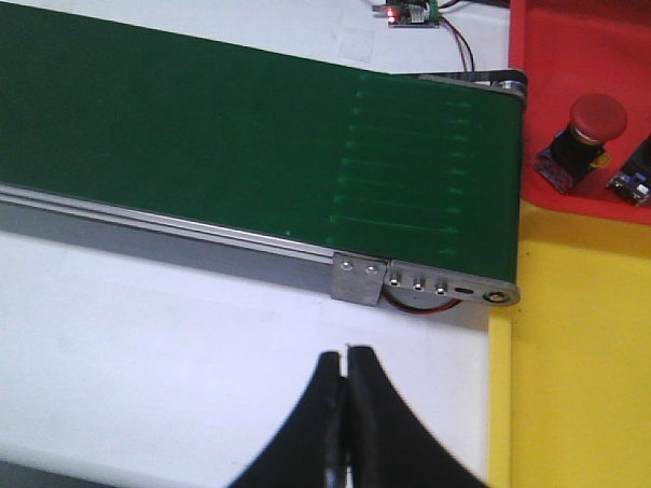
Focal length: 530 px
Q: How far forward is the long green conveyor belt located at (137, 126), measured from the fingertips along where the gripper points in cm?
A: 25.7
Q: What is the two-direction offset between the gripper axis and the long green conveyor belt in cm?
A: 13.9 to the left and 2.1 up
Q: Which direction along each gripper axis, and how far, to get the fingertips on the red-capped push button located at (597, 115) in cm?
A: 16.9 to the right, 2.6 up and 27.4 forward
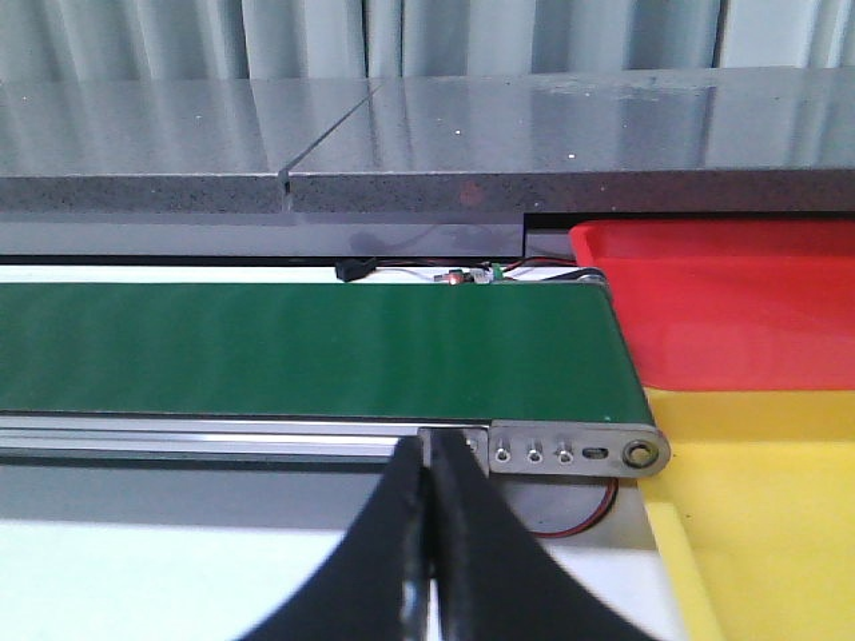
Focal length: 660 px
Q: How far forward is the yellow tray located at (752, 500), measured from the fingertips along where the gripper points in cm?
A: 19.4
Q: What is the two-direction offset between the gripper axis and the yellow tray in cm?
A: 16.9 to the right and 14.7 down
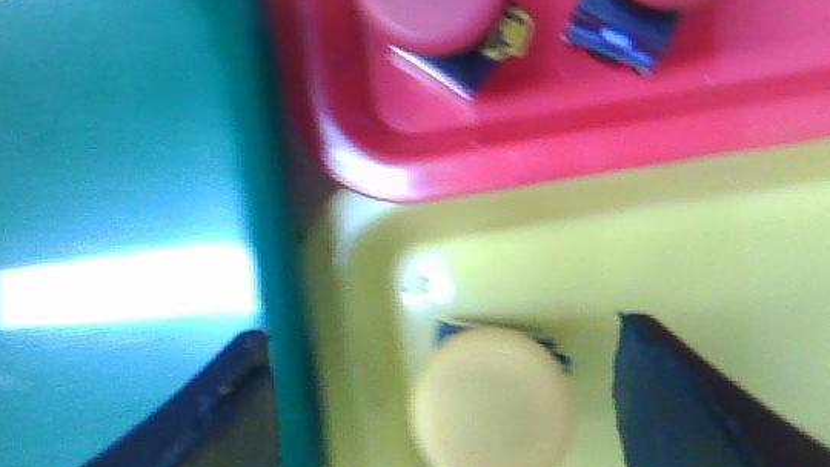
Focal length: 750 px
Q: How far forward is the red tray located at (815, 49), measured from the fingertips along where the gripper points in cm?
A: 15.5
Q: What is the two-direction offset between the gripper axis and the red tray located at (815, 49) in cm?
A: 12.2 to the right and 2.1 up
